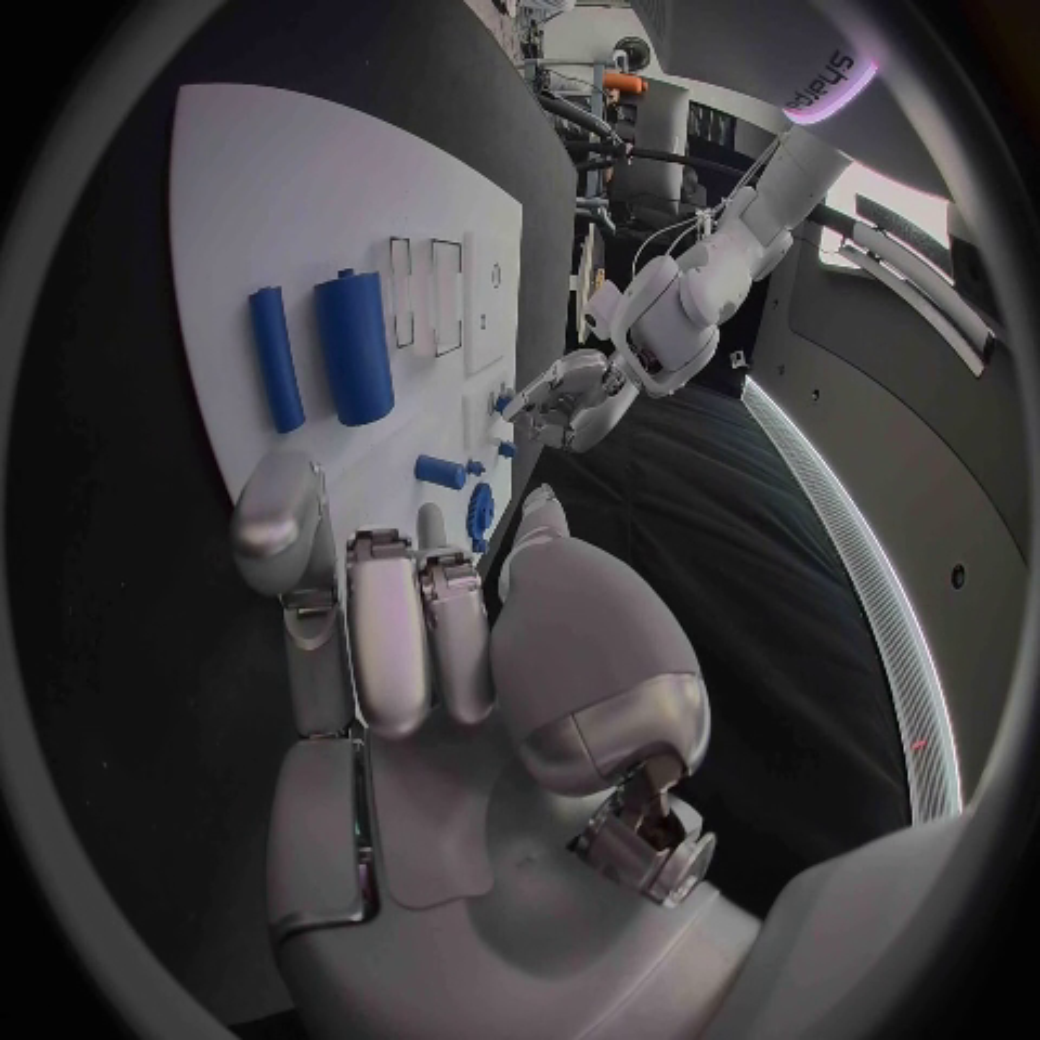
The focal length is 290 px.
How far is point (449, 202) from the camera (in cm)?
17.2
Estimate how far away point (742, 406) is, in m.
2.35
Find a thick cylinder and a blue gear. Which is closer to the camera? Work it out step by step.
Thick cylinder: pixel (352, 326), depth ≈ 10.7 cm
Blue gear: pixel (482, 508), depth ≈ 35.8 cm
Comparison: 10.7 < 35.8
Closer: thick cylinder
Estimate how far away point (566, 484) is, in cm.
122.9
